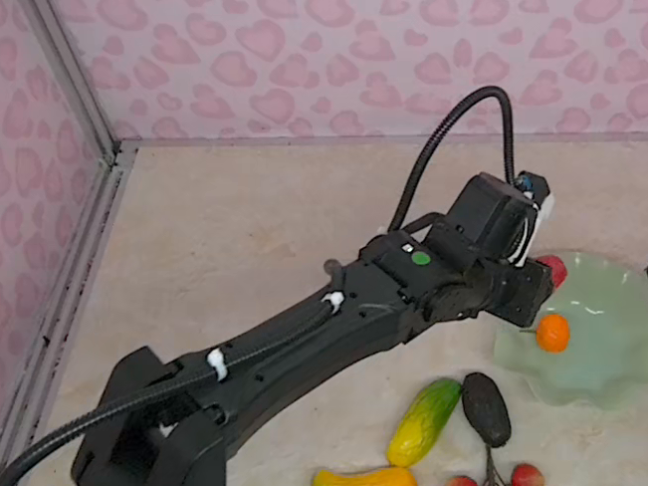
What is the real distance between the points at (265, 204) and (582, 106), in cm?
53.8
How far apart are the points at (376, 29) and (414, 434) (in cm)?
58.5
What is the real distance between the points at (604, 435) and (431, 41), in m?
0.61
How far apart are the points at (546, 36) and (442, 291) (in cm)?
63.9
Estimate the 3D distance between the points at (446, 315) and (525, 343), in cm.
38.7
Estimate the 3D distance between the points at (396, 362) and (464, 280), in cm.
37.9
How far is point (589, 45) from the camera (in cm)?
113.7
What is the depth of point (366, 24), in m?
1.10
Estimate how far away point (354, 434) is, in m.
0.91
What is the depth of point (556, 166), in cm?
120.5
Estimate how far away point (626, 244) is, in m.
1.11
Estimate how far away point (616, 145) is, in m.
1.24
